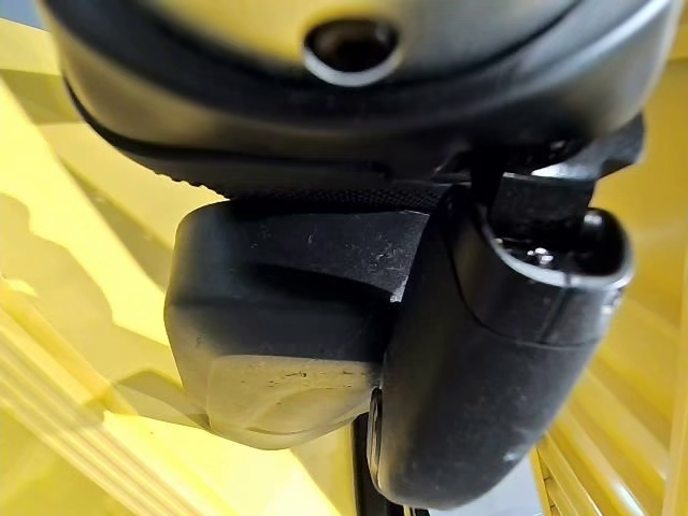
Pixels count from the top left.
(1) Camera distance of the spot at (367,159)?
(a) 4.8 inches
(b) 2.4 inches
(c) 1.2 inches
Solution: (b) 2.4 inches
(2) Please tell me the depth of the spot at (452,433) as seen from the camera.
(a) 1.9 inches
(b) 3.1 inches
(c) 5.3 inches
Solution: (b) 3.1 inches
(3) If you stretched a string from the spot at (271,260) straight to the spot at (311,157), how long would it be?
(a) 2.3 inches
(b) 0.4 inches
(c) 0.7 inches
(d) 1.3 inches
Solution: (d) 1.3 inches
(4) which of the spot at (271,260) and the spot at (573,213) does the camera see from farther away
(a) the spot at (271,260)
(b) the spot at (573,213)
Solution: (a) the spot at (271,260)
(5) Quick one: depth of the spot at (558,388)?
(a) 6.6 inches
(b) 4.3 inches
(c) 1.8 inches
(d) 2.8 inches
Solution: (d) 2.8 inches
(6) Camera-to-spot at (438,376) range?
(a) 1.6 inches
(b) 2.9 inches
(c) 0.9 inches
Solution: (b) 2.9 inches
